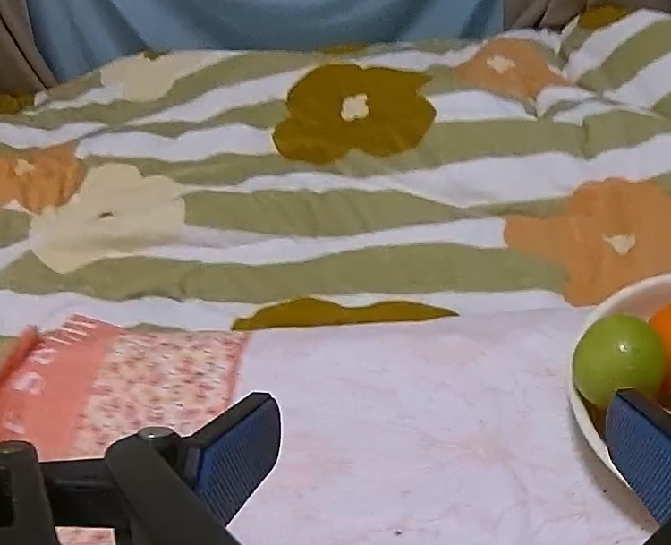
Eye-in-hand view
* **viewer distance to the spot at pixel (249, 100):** 112.3 centimetres
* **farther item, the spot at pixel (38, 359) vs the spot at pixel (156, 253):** The spot at pixel (156, 253)
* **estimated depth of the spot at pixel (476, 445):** 37.1 centimetres
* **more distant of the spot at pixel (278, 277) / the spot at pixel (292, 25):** The spot at pixel (292, 25)
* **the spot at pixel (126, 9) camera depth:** 149.0 centimetres
